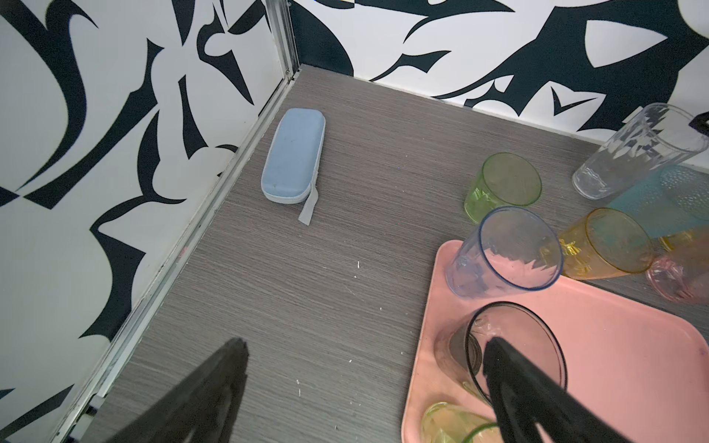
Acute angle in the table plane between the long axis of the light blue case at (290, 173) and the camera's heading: 0°
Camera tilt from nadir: 24°
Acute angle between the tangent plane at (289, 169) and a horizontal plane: 4°
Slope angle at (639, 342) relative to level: 1°
